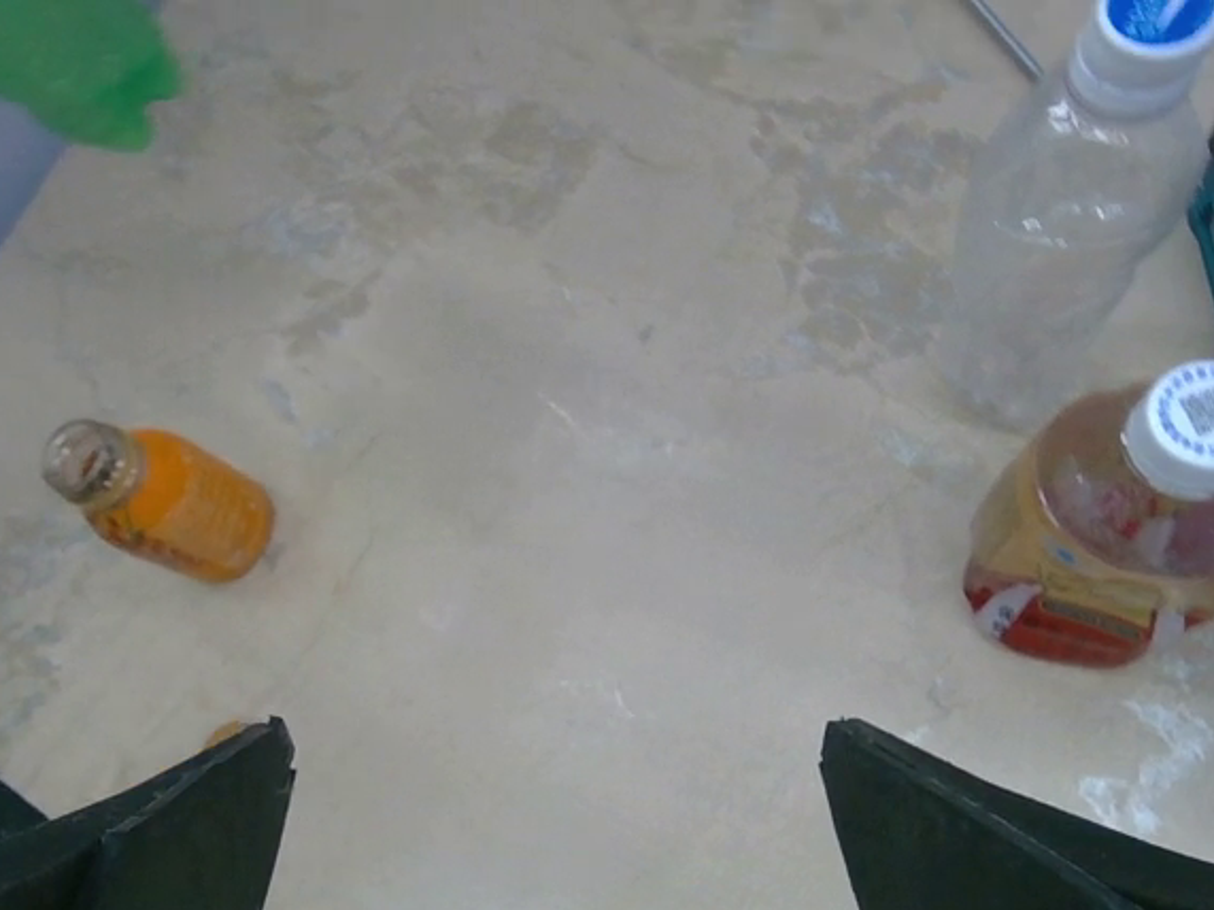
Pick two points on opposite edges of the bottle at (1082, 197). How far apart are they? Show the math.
Physical span ≈ 6.0 cm
Edge pixels: (988, 142), (1156, 241)
Span in the image = √((1156 - 988)² + (241 - 142)²) = 195 px
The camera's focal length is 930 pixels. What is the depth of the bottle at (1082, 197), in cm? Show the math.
Distance from the camera = focal length · physical span / span in the image = 930 · 6.0 / 195 = 28.6 cm
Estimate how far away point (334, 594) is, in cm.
48.7
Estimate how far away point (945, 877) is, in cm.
10.2
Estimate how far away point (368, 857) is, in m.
0.438
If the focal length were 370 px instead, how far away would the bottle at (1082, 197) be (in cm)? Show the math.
Distance from the camera = focal length · physical span / span in the image = 370 · 6.0 / 195 = 11.4 cm
